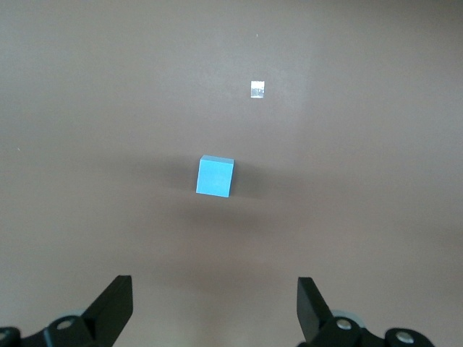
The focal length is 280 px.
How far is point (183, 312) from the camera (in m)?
0.63
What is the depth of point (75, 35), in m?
0.49
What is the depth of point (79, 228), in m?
0.58
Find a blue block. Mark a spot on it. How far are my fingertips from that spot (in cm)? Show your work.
Where the fingertips would meet: at (216, 282), depth ≈ 16.4 cm
Blue block: at (215, 170), depth ≈ 50.3 cm
Ahead = object depth − fingertip depth = 50.3 − 16.4 = 33.9 cm
Right of the fingertips ≈ -2.2 cm
Down from the fingertips ≈ -7.4 cm
Total distance = √(ahead² + right² + down²) = √(33.9² + (-2.2)² + (-7.4)²) = 34.8 cm
